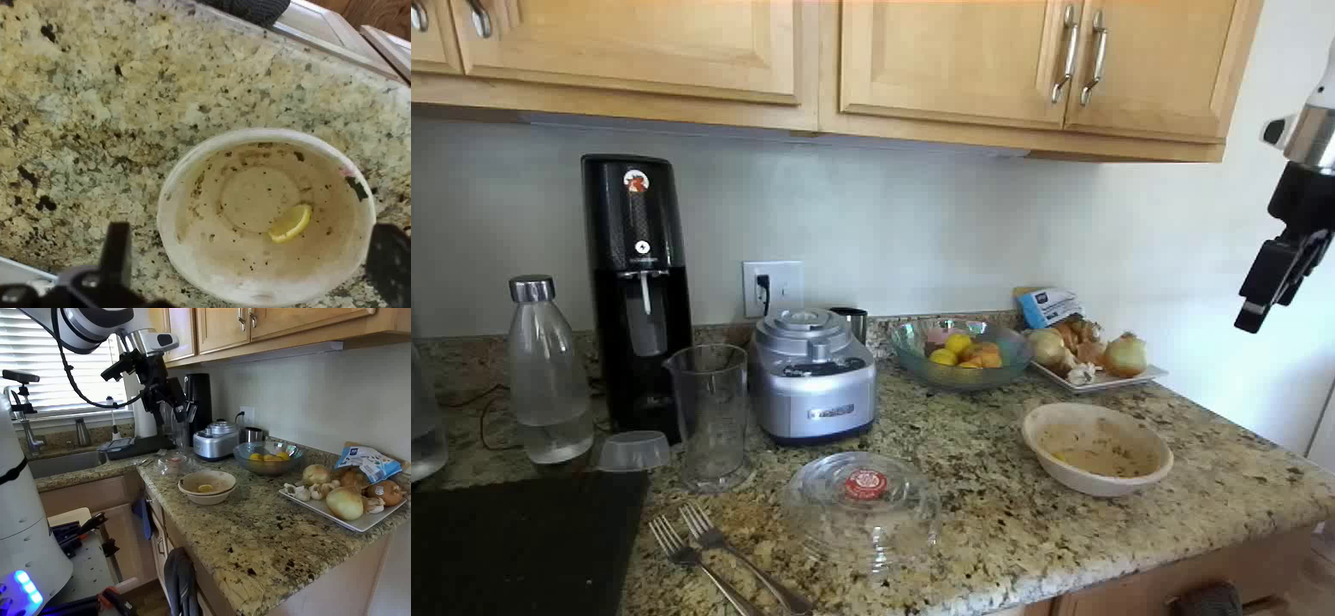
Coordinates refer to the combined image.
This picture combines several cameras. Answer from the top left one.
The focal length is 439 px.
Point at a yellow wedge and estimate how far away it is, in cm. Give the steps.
Position in the image: (290, 223)
Edge pixels: (271, 239), (312, 207)
Size in the image = √((312 − 271)² + (239 − 207)²) = 52 px
Actual size ≈ 5.5 cm
Distance = focal length × actual size ÷ size in the image = 439 × 5.5 ÷ 52 = 46.4 cm
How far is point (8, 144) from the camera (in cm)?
51.4
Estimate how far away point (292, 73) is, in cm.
41.2
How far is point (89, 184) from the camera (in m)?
0.521
